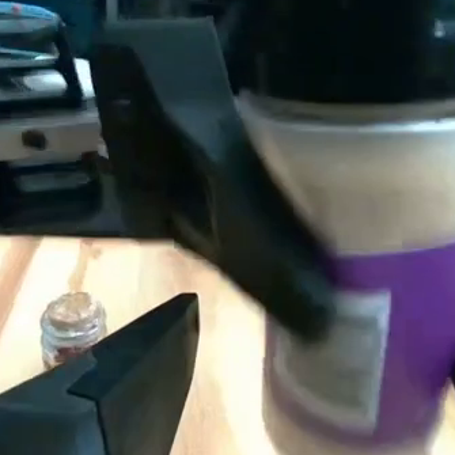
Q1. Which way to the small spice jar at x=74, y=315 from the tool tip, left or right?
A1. left

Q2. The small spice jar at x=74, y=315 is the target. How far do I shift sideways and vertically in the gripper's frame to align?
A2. left: 133 millimetres; down: 84 millimetres

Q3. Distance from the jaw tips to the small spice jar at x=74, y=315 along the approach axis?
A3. approx. 136 millimetres

